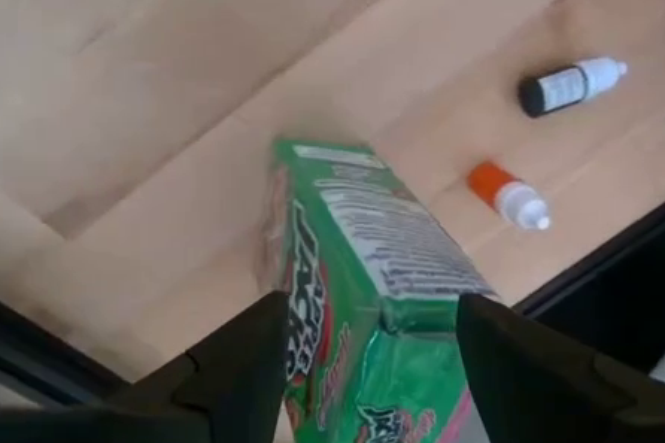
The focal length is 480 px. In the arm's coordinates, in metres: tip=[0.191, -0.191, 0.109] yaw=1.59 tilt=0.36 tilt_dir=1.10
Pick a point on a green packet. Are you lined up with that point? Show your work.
Green packet: pixel (366, 281)
Where the gripper would land: (367, 304)
Offset right in the picture ≈ 0.002 m
Offset up in the picture ≈ 0.002 m
Picture right, in the arm's axes = (cos(yaw), sin(yaw)) = (cos(1.59), sin(1.59)) = (-0.019, 1.000)
Picture up, in the arm's axes = (-sin(yaw), cos(yaw)) = (-1.000, -0.019)
Move = offset right * picture right + offset up * picture up = 0.002 * (-0.019, 1.000) + 0.002 * (-1.000, -0.019) = (-0.002, 0.002) m
New position = tip + move = (0.191, -0.191) + (-0.002, 0.002) = (0.189, -0.189) m
Length of the move = sqrt((-0.002)^2 + 0.002^2) = 0.003 m
Lined up (within 0.02 m)? 0.003 < 0.02, so yes
